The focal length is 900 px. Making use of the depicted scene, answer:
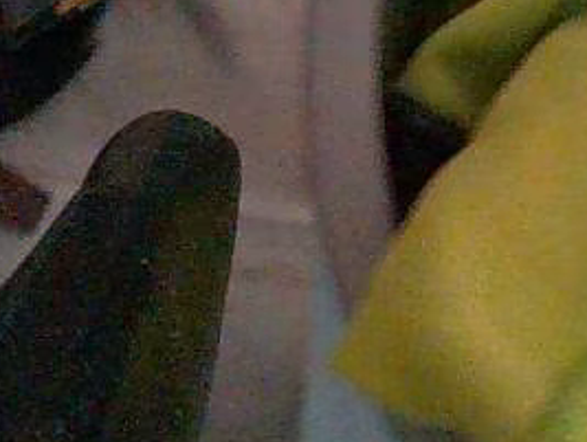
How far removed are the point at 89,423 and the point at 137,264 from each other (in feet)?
0.045

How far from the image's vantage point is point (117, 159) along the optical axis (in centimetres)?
9.1

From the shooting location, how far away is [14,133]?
806 mm

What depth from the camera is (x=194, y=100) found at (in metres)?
0.801

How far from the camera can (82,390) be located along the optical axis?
65 millimetres

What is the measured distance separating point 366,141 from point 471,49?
5.2 centimetres

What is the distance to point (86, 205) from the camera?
0.270 feet

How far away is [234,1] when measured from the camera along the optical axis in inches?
32.14

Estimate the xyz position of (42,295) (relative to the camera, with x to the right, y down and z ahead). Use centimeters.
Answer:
(-1.9, 0.5, 7.1)

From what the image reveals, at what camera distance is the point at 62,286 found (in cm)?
7.2

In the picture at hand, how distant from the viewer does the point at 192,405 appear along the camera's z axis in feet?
0.291

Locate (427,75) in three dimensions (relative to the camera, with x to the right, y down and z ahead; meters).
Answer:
(0.030, -0.033, 0.195)

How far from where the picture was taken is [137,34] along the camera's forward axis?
820 millimetres

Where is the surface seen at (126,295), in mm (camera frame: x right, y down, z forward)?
(-13, 6, 71)

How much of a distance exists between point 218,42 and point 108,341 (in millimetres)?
764

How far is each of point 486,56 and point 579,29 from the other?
0.023 m
